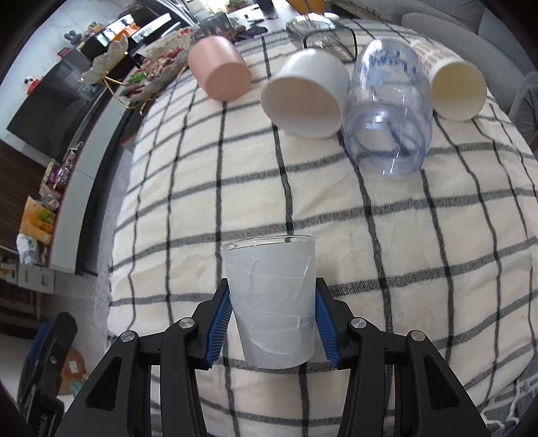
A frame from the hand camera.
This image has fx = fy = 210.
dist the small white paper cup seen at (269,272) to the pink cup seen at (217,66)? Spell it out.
Twenty-two centimetres.
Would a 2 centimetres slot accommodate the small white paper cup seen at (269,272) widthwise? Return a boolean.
False
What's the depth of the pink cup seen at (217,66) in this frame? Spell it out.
Seventeen centimetres.
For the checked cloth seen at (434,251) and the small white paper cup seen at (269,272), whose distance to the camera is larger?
The checked cloth.
